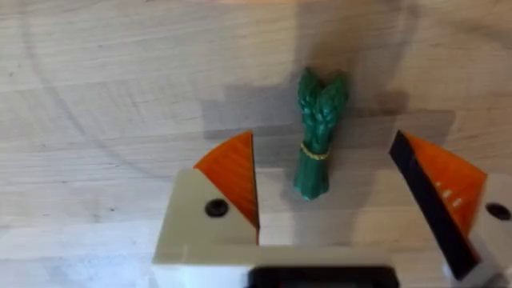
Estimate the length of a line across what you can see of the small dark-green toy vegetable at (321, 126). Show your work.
True size ≈ 8.4 cm
Edge pixels: (318, 196), (323, 81)
Size in pixels = √((323 − 318)² + (196 − 81)²) = 115 px
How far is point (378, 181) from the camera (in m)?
0.24
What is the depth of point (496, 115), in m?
0.20
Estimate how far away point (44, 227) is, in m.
0.27
